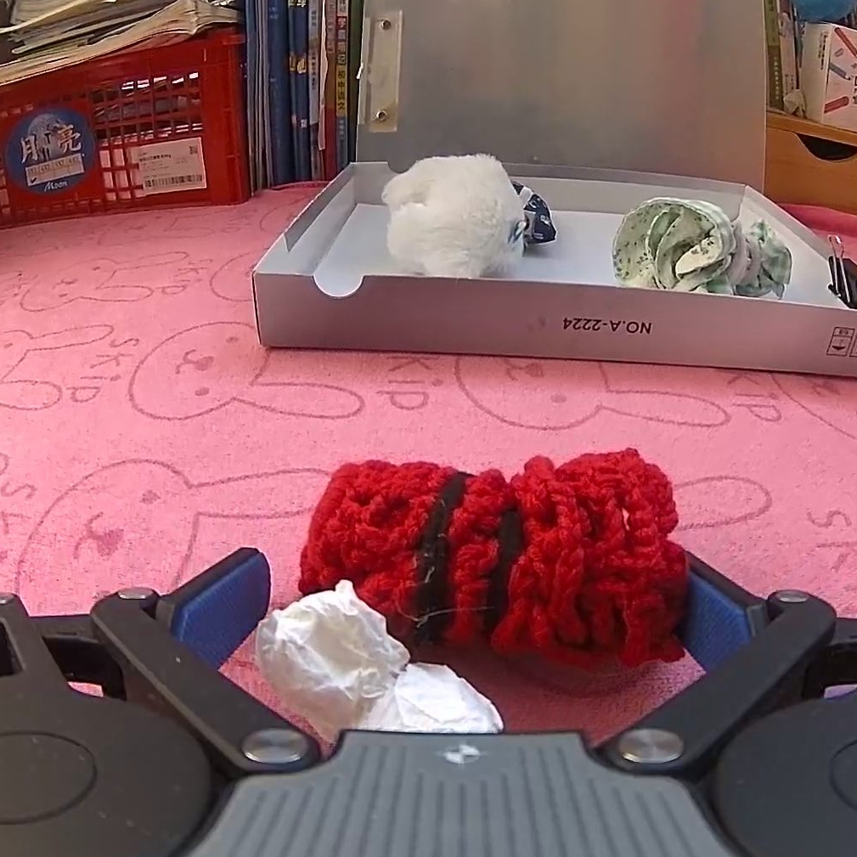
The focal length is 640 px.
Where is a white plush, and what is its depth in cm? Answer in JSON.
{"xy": [453, 223], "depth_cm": 30.5}
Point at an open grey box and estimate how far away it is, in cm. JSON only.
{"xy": [577, 318], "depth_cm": 25.0}
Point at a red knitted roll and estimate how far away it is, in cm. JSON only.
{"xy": [494, 555], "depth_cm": 11.8}
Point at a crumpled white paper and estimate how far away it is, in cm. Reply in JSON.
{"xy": [371, 665], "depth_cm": 11.2}
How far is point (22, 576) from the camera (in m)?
0.154
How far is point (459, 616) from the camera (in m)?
0.119
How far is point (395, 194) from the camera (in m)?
0.328
